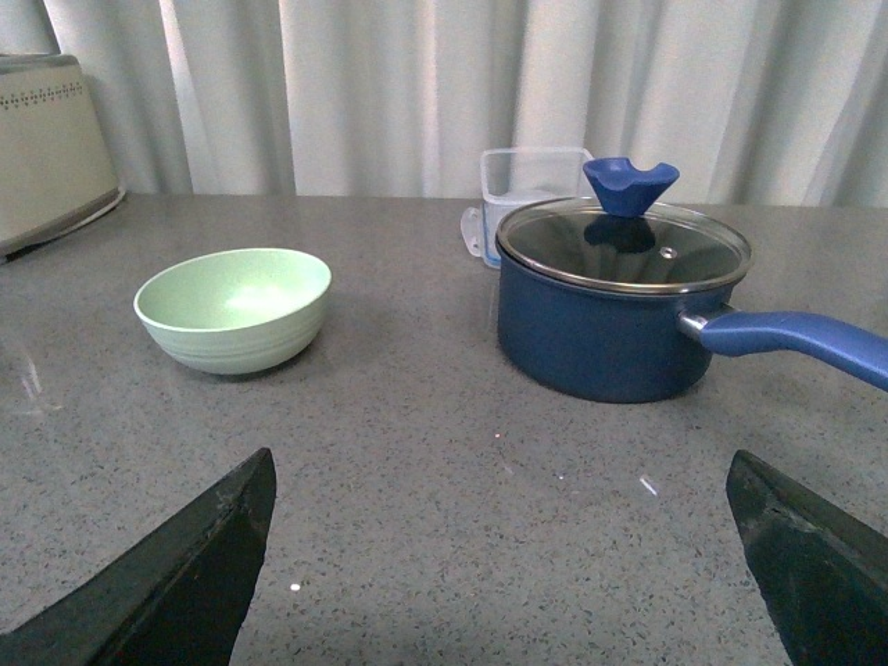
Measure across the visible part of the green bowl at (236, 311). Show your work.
Real size ≈ 12.4 cm
Opposite edges: (136, 311), (325, 311)
Apparent size = 325 − 136 = 189 px
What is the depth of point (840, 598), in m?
0.07
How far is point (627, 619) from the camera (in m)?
0.24
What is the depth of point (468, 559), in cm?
26.6
